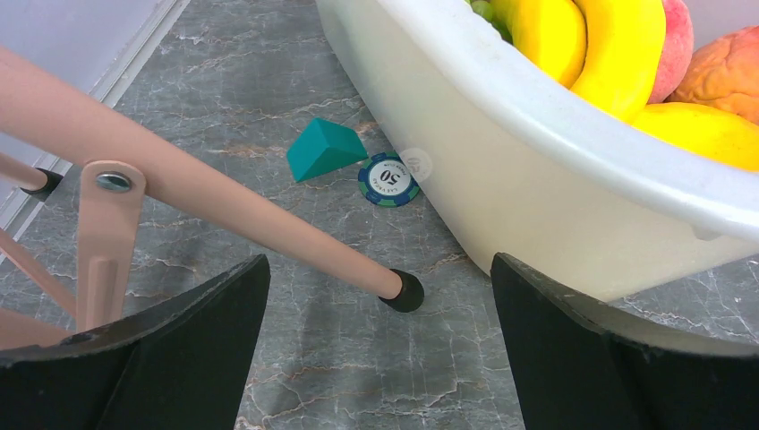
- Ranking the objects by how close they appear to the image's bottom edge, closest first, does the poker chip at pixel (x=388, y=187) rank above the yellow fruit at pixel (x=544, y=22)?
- Yes.
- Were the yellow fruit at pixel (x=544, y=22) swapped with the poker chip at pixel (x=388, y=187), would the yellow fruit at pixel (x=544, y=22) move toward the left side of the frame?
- Yes.
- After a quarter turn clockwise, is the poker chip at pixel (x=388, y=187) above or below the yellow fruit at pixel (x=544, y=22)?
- Above.
